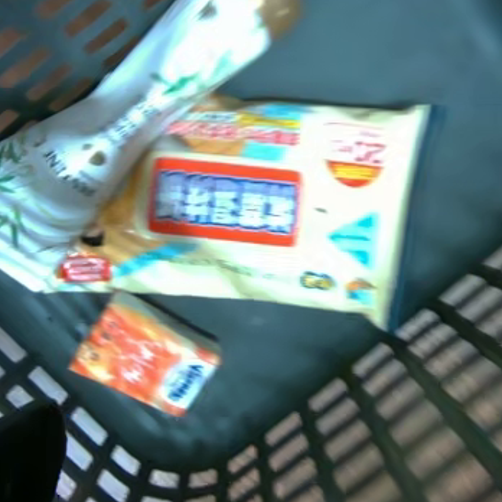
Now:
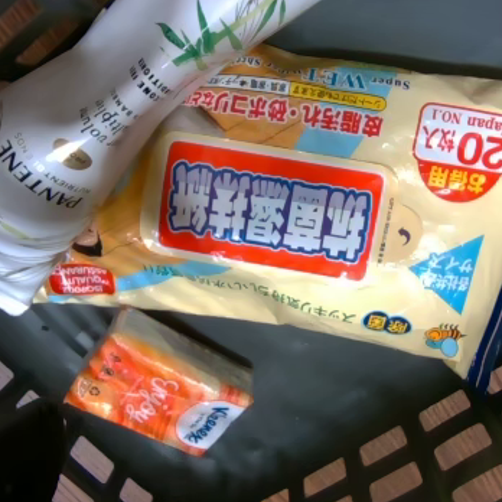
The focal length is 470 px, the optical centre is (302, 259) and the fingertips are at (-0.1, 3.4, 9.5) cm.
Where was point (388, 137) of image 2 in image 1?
[304, 146]
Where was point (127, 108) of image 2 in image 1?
[132, 123]
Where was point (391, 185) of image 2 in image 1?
[309, 178]
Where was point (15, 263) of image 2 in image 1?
[44, 241]
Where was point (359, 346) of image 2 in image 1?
[302, 316]
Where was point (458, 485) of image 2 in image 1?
[393, 425]
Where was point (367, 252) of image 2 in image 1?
[297, 226]
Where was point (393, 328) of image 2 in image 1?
[322, 284]
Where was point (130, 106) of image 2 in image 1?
[134, 121]
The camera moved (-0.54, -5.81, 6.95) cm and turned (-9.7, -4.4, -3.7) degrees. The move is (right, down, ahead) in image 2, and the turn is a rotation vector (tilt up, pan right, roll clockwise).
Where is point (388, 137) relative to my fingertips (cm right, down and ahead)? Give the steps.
Same point in image 1: (304, 146)
Lens distortion: small
Without the rotation = (304, 146) rotated by (9.7, 4.4, 3.7) degrees = (352, 58)
Shift in y = 58 - 137 = -79 px
Pixels from centre = 58 - 259 = -201 px
Depth = (focal length * move down - pixels from centre * move ahead) / shift = (470 * (-5.81) - (-201) * 6.95) / (-79) = (-2730.7 - (-1396.95)) / (-79) = -1333.75 / (-79) = 16.9 cm
Right of the camera = (x - centre x) * depth / focal length = (388 - 302) * 16.9 / 470 = 3.1 cm
Down from the camera = (y - centre y) * depth / focal length = (137 - 259) * 16.9 / 470 = -4.4 cm
Offset = (right, down, depth) - fingertips = (3.1, -4.4, 16.9) - (-0.1, 3.4, 9.5) = (3.2, -7.8, 7.4) cm
Is that point where the fingertips would close? no
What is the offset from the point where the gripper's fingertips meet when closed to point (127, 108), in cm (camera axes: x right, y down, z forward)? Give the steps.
Same point in image 1: (132, 123)
Lens distortion: small
Without the rotation = (132, 123) rotated by (9.7, 4.4, 3.7) degrees = (174, 26)
Shift in y = 26 - 108 = -82 px
Pixels from centre = 26 - 259 = -233 px
Depth = (focal length * move down - pixels from centre * move ahead) / shift = (470 * (-5.81) - (-233) * 6.95) / (-82) = (-2730.7 - (-1619.35)) / (-82) = -1111.35 / (-82) = 13.6 cm
Right of the camera = (x - centre x) * depth / focal length = (127 - 302) * 13.6 / 470 = -5.1 cm
Down from the camera = (y - centre y) * depth / focal length = (108 - 259) * 13.6 / 470 = -4.4 cm
Offset = (right, down, depth) - fingertips = (-5.1, -4.4, 13.6) - (-0.1, 3.4, 9.5) = (-5.0, -7.8, 4.1) cm
Is that point where the fingertips would close? no
